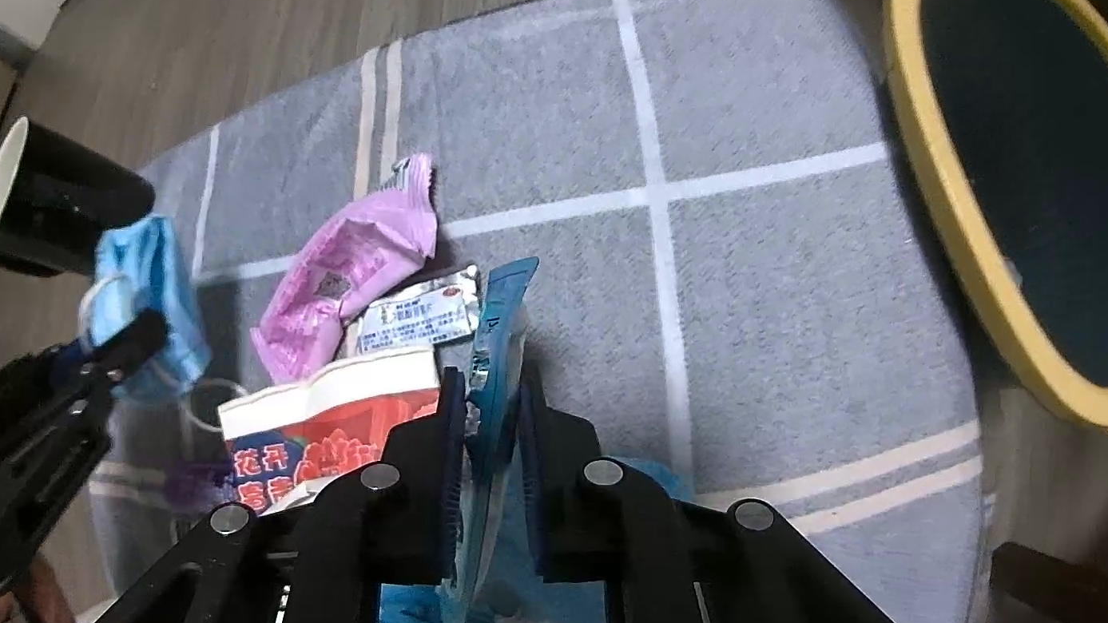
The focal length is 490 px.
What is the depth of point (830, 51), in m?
0.168
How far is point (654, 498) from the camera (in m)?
0.070
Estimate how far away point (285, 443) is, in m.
0.173
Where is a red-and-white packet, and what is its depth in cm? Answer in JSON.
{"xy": [333, 420], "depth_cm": 17.5}
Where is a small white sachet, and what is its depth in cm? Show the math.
Position in the image: (421, 320)
Edges: (404, 289), (423, 344)
Size in pixels = √((423 − 404)² + (344 − 289)²) = 58 px
True size ≈ 2.4 cm
Depth = focal length × true size / size in pixels = 490 × 2.4 / 58 = 20.3 cm
